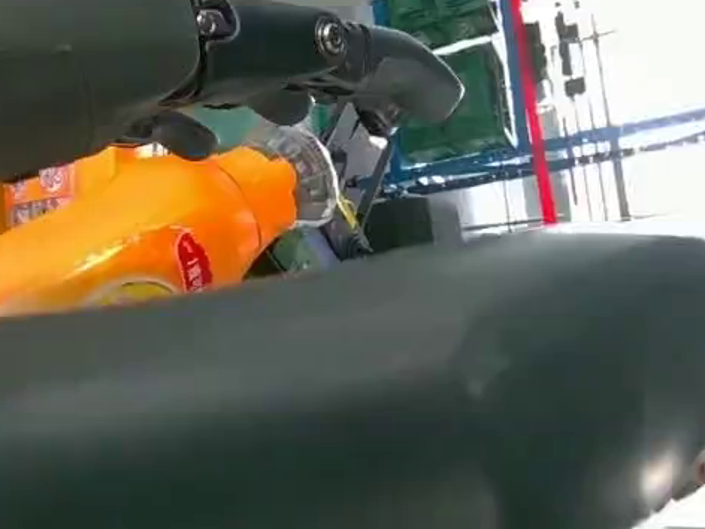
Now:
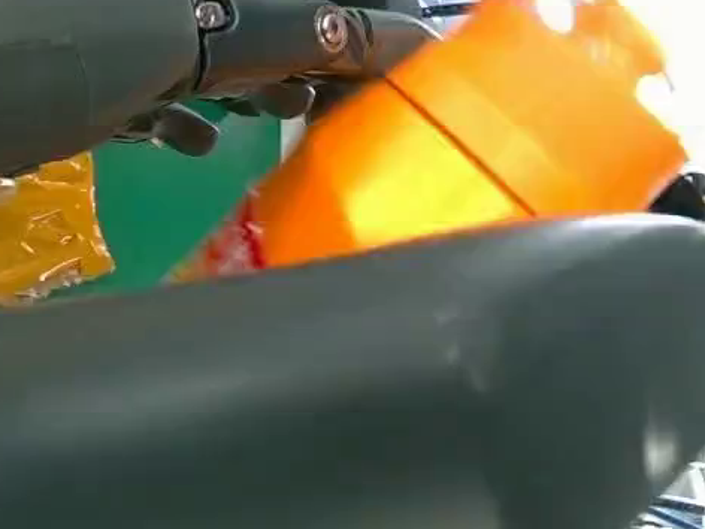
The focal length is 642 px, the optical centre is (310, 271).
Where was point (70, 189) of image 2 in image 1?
hidden
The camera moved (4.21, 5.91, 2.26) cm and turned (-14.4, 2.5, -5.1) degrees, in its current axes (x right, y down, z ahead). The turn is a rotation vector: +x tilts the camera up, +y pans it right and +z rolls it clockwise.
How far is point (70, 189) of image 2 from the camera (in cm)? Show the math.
Same point in image 1: hidden, so can't triangulate
Depth: about 41.1 cm
